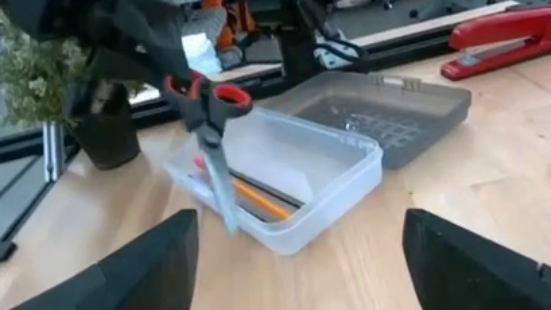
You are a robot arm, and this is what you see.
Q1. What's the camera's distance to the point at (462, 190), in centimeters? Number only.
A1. 36.4

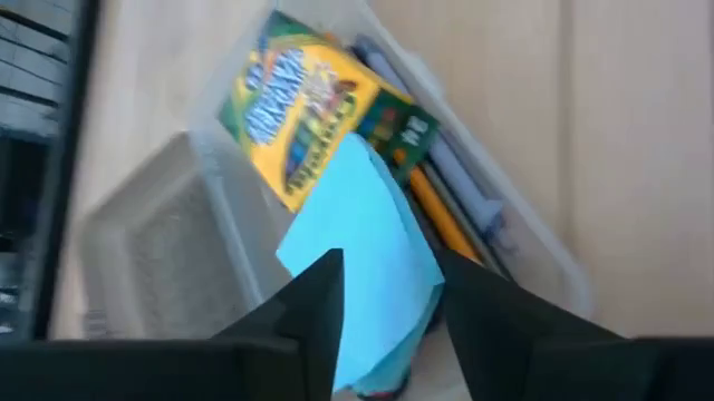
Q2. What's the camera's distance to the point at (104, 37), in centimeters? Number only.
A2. 39.3

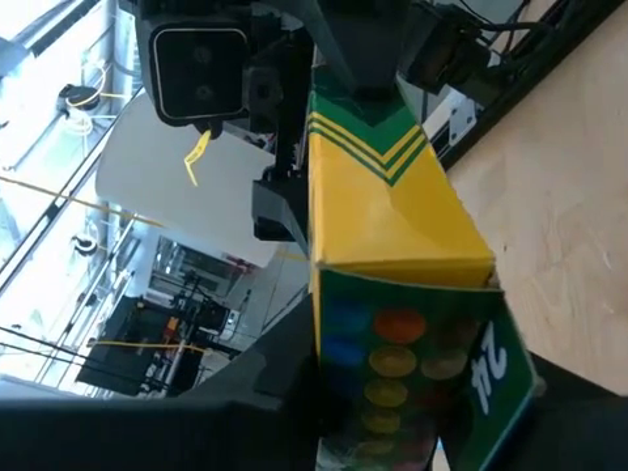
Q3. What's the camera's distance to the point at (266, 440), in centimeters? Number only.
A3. 5.0

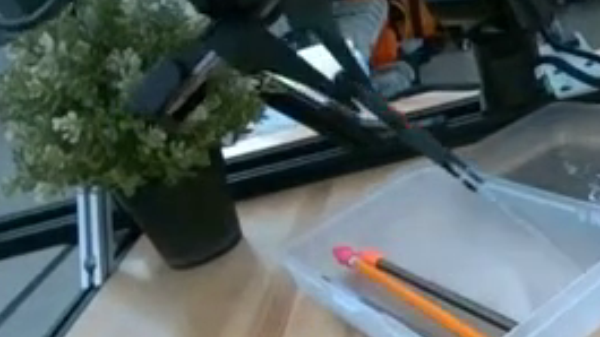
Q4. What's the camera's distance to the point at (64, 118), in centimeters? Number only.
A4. 49.8

